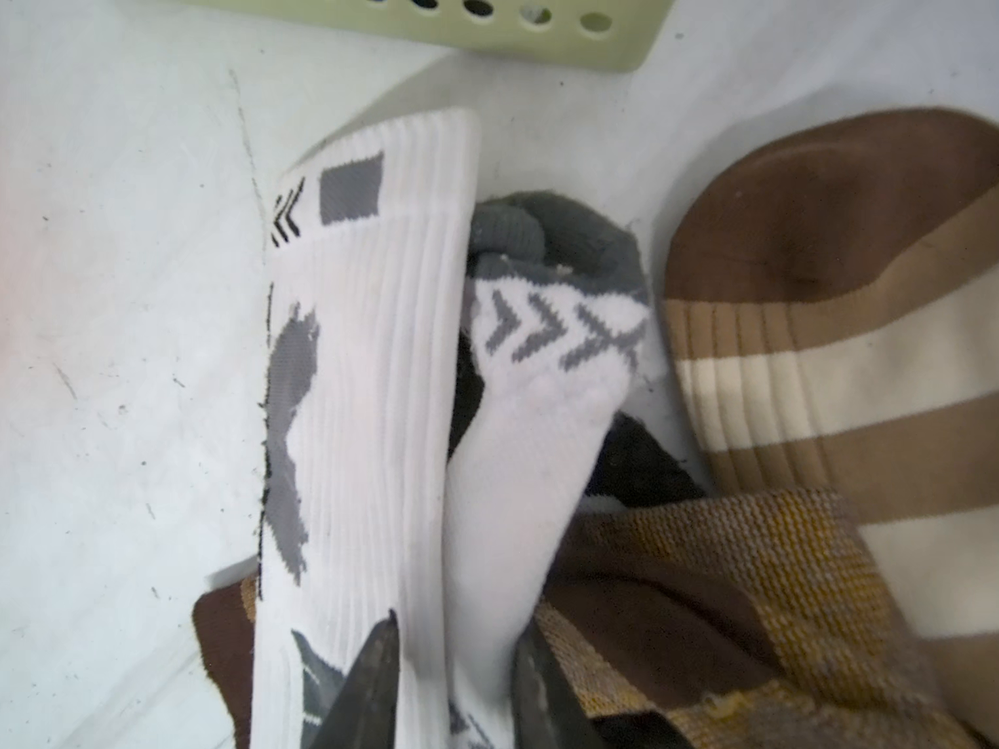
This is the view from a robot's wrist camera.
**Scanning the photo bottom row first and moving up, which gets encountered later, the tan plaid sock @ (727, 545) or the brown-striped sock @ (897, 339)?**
the brown-striped sock

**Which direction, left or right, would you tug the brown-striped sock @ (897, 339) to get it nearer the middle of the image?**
left

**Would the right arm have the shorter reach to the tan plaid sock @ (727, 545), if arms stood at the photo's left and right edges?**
yes

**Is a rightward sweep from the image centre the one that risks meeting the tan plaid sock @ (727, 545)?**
yes

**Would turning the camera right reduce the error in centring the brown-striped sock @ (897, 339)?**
yes

